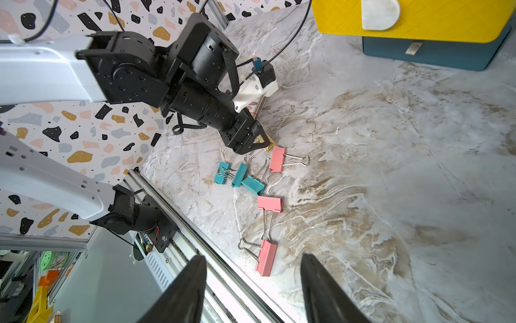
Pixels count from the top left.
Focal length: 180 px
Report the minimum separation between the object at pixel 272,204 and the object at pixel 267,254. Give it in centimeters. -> 5 centimeters
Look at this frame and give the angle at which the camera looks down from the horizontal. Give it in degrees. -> 52 deg
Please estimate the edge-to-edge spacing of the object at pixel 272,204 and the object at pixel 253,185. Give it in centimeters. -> 1 centimeter
